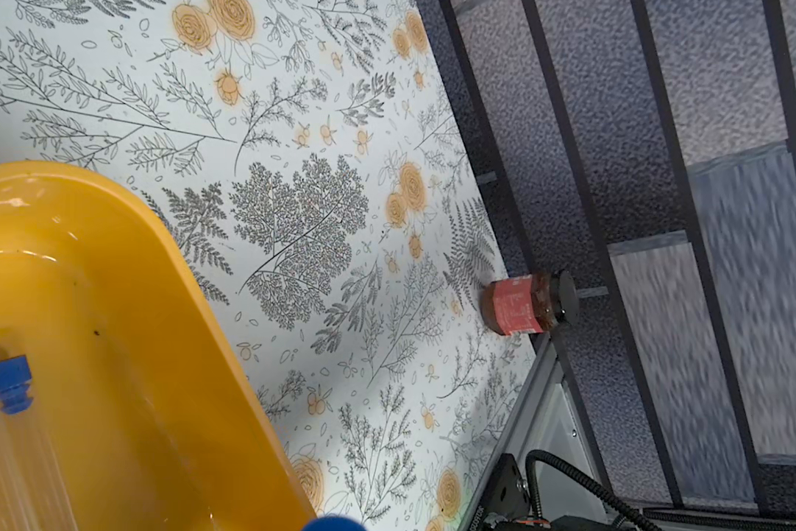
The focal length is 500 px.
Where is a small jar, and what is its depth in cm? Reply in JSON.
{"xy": [532, 302], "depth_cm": 49.2}
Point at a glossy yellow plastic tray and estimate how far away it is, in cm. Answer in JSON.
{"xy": [7, 258], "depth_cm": 21.5}
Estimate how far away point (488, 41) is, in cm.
56.8
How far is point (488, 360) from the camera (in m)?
0.532
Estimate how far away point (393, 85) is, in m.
0.479
